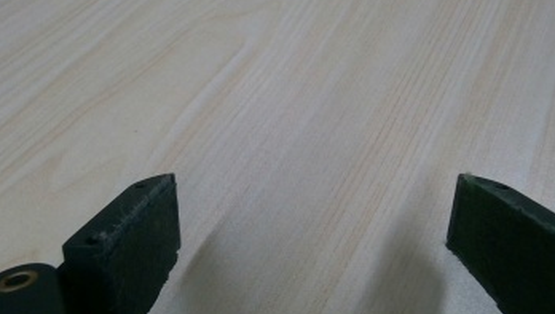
What's the distance to the point at 444,182 from the camera position? Answer in centimeters.

11.9

the camera and the point at 161,35 less than 25 cm apart? Answer yes or no.

Yes.

In this image, is the point at 303,54 over 20 cm away from the camera? Answer yes or no.

No.

